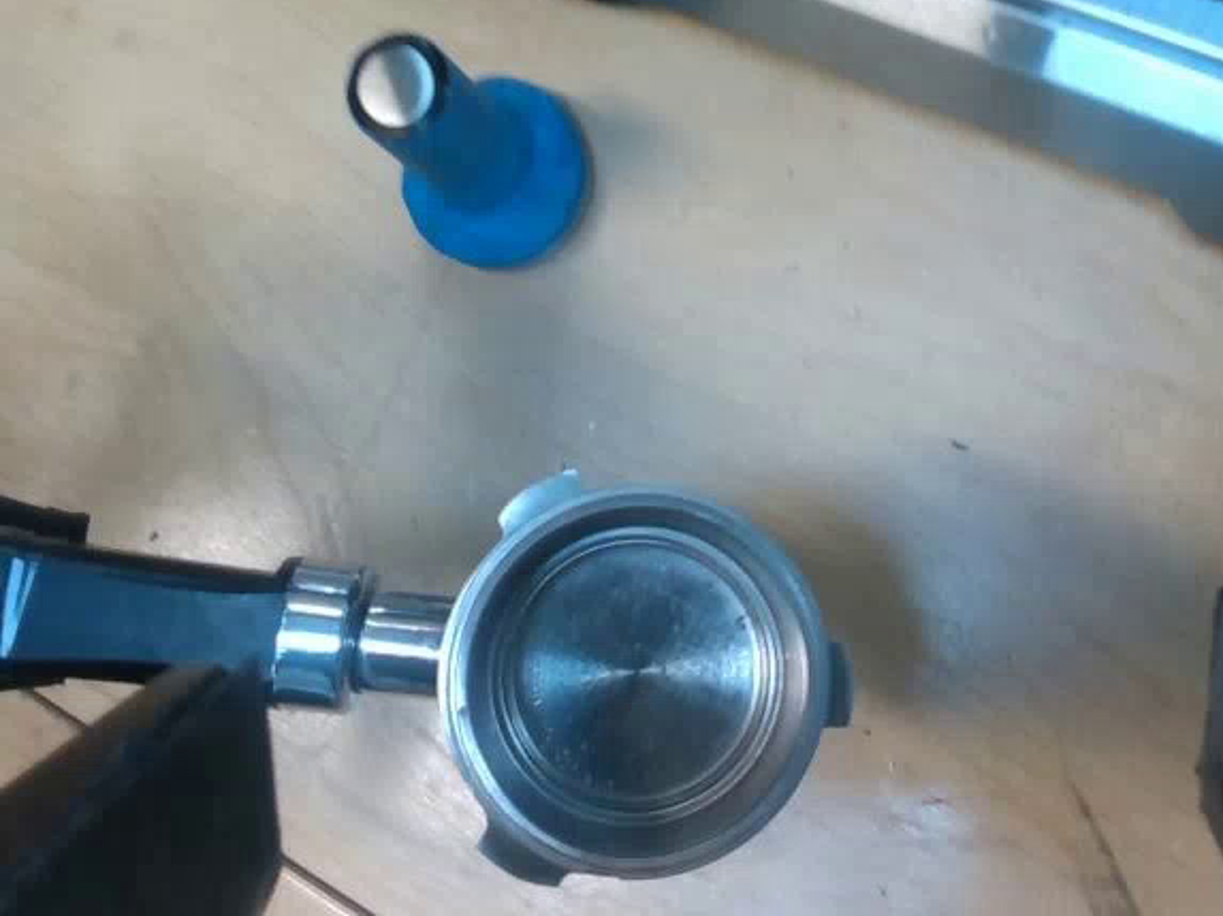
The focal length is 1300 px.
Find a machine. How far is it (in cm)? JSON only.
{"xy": [961, 20], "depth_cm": 28.0}
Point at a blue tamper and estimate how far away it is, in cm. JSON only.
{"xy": [481, 156], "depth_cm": 31.4}
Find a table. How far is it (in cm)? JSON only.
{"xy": [961, 383], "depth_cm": 32.5}
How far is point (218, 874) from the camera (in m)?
0.094
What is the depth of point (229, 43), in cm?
38.1
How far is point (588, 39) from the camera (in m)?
0.358
